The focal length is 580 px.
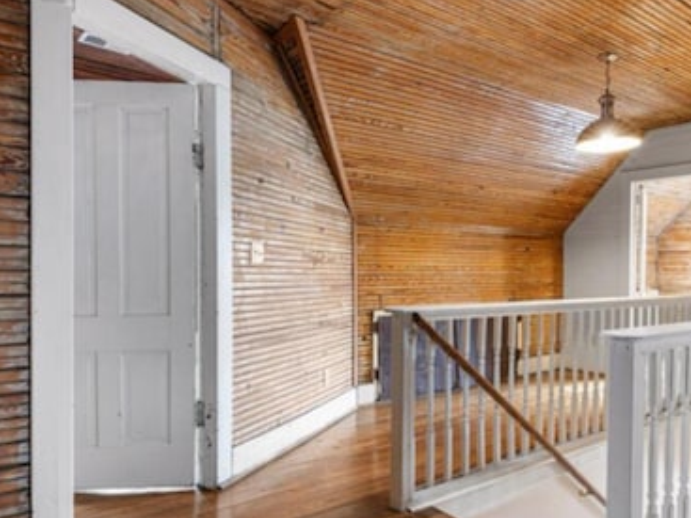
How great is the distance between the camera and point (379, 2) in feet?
10.1

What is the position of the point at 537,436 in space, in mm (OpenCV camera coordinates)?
(1052, 965, 3031)

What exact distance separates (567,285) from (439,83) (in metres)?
3.45

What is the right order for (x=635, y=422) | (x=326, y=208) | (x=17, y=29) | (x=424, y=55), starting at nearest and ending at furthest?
1. (x=635, y=422)
2. (x=17, y=29)
3. (x=424, y=55)
4. (x=326, y=208)

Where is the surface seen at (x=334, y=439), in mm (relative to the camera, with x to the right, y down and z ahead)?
(-63, 1224, 3898)

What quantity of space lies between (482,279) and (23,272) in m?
4.35

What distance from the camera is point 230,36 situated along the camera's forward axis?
126 inches

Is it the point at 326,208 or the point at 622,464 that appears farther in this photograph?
the point at 326,208

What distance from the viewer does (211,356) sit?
9.87ft

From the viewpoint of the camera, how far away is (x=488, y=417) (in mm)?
4353

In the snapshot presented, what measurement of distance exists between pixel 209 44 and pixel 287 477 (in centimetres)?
232

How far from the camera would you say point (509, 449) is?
3213 mm

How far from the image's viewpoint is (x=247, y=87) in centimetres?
335

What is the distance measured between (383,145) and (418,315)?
6.22 feet

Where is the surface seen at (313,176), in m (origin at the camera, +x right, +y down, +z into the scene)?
(-0.21, -0.59, 4.16)

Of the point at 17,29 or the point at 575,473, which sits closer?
the point at 17,29

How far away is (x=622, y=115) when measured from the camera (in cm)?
503

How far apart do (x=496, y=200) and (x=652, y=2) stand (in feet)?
8.67

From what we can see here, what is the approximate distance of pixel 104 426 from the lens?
3.07 meters

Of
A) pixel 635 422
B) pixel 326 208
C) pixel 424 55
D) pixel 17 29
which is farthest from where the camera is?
pixel 326 208

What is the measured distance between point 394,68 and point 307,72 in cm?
56

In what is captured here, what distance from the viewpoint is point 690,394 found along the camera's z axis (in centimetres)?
194

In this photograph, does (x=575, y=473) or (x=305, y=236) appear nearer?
(x=575, y=473)
